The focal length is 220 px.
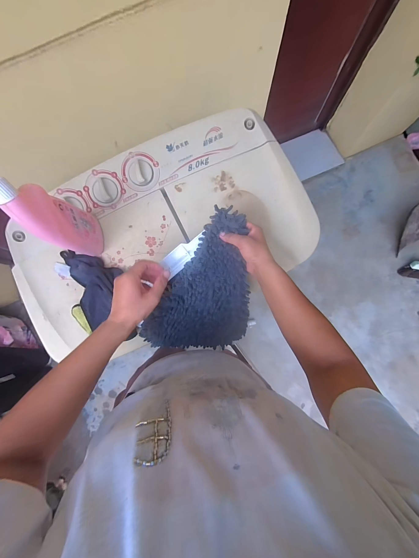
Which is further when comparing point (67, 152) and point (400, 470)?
point (67, 152)

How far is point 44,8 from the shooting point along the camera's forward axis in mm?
565

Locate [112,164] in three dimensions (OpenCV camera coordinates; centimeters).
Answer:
(-23.1, -27.3, 51.8)

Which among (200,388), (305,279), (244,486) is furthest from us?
(305,279)

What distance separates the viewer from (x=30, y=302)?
51.9 centimetres

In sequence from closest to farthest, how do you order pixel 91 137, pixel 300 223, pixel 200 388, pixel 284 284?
pixel 200 388 → pixel 284 284 → pixel 300 223 → pixel 91 137

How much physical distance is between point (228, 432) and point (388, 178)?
5.809 ft

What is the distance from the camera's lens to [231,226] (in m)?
0.416

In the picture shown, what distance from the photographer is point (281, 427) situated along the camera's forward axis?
223 mm

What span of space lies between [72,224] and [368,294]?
1.520 metres

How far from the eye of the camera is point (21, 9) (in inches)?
21.12

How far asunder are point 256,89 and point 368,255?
1182mm

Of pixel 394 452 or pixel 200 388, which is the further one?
pixel 200 388

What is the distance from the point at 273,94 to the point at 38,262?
142.3 cm

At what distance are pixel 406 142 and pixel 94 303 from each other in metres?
1.952

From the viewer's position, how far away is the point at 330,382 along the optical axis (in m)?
0.327

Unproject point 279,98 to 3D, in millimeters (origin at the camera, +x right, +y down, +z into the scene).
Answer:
(391, -1004, 1212)

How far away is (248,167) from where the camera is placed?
532mm

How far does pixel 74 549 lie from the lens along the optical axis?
14.1 centimetres

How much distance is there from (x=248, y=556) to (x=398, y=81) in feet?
4.858

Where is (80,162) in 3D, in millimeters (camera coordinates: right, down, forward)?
(-384, -346, 647)

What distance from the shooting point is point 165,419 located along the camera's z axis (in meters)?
0.228

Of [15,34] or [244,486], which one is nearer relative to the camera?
[244,486]
